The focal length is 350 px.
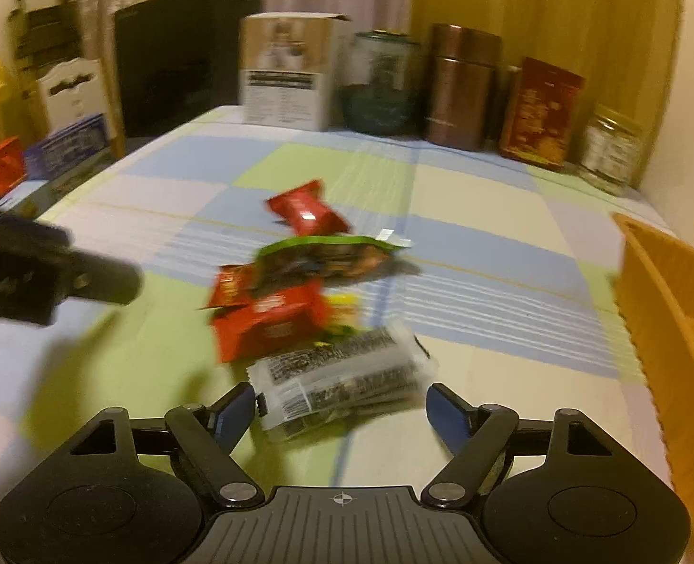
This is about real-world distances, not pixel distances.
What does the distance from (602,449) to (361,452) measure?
108 mm

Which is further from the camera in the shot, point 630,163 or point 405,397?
point 630,163

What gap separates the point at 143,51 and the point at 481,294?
895mm

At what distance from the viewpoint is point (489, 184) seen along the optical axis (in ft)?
1.316

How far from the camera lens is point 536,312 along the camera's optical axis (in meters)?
0.228

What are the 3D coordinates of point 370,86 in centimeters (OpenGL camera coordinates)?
(3.5, 28.5, -46.4)

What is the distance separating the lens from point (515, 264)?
0.271 meters

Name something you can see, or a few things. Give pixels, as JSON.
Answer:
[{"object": "clear crinkly seaweed packet", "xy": [343, 379]}, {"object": "orange plastic tray", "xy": [666, 307]}]

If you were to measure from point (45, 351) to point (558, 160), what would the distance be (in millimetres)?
654

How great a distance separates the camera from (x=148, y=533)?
0.038m

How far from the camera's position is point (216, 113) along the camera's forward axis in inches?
22.70

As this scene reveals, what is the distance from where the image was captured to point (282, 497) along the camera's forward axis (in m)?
0.053

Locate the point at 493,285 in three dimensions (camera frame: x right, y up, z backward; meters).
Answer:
(0.108, -0.002, -0.247)

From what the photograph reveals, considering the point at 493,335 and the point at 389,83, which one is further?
the point at 389,83

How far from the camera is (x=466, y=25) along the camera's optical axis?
0.449m

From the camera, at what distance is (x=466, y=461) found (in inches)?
2.55

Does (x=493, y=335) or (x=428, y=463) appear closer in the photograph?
(x=428, y=463)

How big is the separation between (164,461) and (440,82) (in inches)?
21.22
